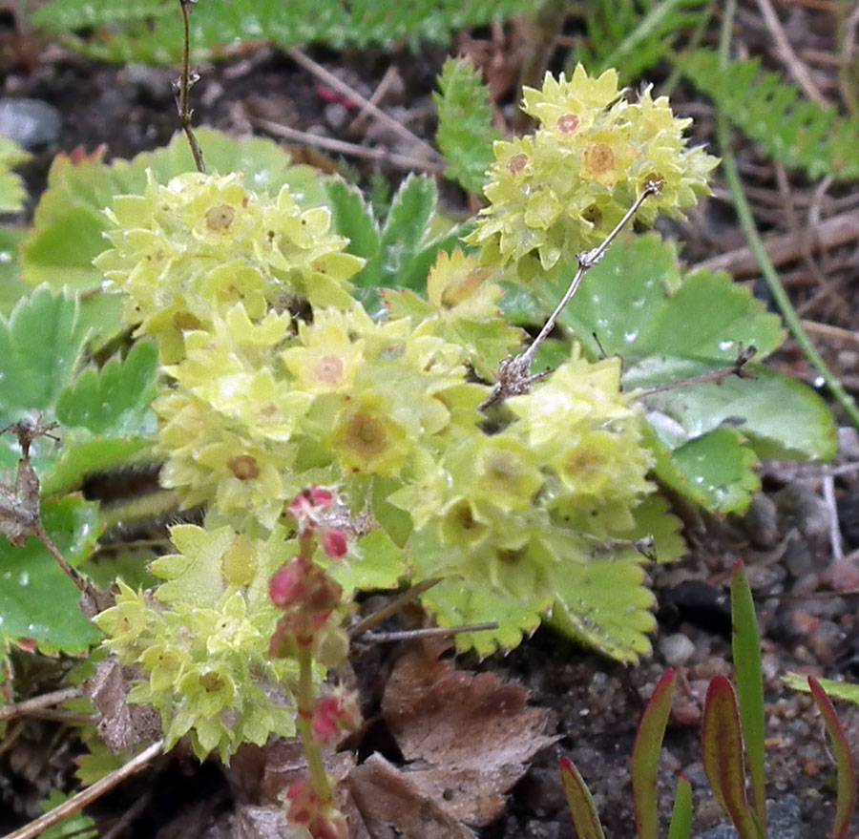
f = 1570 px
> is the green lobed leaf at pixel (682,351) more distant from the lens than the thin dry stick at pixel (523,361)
yes
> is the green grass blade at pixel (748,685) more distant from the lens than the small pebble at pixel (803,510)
no
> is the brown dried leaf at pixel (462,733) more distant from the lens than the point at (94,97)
no
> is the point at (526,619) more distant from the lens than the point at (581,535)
yes
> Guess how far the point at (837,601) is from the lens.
Its depth is about 4.2 inches.
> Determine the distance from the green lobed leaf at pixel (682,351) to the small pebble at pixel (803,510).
It's about 0.6 inches.
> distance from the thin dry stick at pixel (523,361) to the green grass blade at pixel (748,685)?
approx 0.9 inches
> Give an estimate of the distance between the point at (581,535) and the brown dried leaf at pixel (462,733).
My estimate is 1.0 inches.
